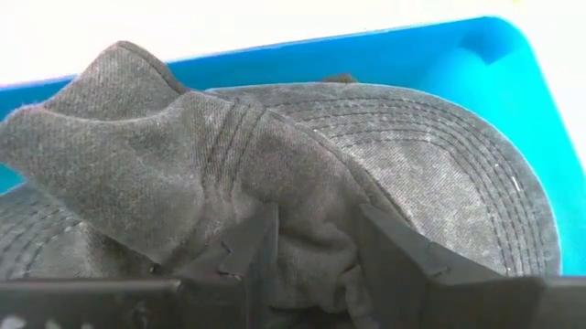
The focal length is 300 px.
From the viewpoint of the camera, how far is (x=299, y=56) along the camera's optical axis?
12.8 centimetres

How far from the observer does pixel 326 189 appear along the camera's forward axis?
3.85 inches

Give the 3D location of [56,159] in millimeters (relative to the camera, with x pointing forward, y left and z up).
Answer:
(80, 64, 2)

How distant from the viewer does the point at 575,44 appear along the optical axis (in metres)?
0.215

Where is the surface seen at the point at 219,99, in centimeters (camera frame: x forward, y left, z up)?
(10.0, 2.4, 2.3)

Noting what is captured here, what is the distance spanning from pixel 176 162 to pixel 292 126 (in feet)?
0.128

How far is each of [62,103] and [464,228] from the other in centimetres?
13.7

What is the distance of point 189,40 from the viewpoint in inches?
6.79

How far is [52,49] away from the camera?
0.160 meters

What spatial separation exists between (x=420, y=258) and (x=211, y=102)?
3.03 inches

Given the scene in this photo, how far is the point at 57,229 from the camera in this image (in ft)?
0.338

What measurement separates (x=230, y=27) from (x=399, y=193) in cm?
14.0

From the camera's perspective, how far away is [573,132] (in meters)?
0.202

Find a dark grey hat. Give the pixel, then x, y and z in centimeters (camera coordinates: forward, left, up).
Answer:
[302,156], at (9.7, -0.4, 0.3)

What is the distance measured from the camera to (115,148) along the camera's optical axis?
85 mm

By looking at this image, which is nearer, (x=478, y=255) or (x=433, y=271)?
(x=433, y=271)

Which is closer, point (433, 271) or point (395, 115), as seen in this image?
point (433, 271)
